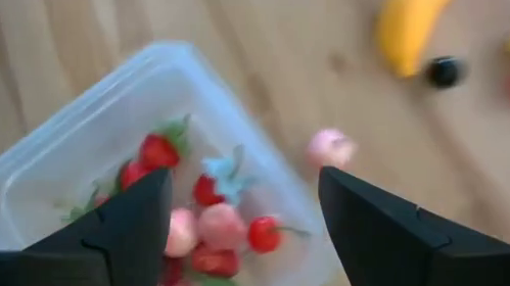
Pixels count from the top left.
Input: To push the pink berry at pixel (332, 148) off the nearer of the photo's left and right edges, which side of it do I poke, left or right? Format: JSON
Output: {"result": "left"}
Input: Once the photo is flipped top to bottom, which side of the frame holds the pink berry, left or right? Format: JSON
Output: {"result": "right"}
